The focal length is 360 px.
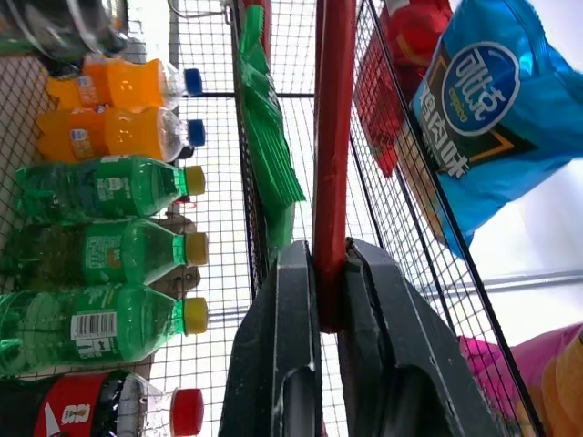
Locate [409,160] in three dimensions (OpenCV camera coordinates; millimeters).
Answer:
(107, -50, 314)

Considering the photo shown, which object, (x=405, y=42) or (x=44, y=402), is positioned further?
(x=405, y=42)

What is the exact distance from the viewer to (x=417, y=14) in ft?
1.052

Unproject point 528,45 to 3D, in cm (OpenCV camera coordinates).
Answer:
(13.8, -9.8, 20.4)

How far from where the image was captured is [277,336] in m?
0.063

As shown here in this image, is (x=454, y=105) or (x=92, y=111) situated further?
(x=92, y=111)

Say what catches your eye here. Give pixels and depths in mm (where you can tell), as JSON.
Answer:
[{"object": "red bottle opener", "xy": [332, 137], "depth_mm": 76}, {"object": "dark soda bottle", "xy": [110, 410], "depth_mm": 226}, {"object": "blue snack bag", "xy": [478, 119], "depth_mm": 227}, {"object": "wire mesh rack", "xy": [219, 197]}]

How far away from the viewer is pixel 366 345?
6.3 centimetres

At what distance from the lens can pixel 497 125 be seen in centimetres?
21.6

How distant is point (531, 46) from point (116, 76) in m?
0.384

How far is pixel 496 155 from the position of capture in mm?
221

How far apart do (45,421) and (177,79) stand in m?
0.349

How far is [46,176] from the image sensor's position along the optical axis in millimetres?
325

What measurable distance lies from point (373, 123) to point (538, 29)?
20.3 cm

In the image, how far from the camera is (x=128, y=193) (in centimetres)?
32.9

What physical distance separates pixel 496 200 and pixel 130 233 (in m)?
0.287

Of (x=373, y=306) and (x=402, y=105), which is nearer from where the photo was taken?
(x=373, y=306)

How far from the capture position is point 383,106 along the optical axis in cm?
37.7
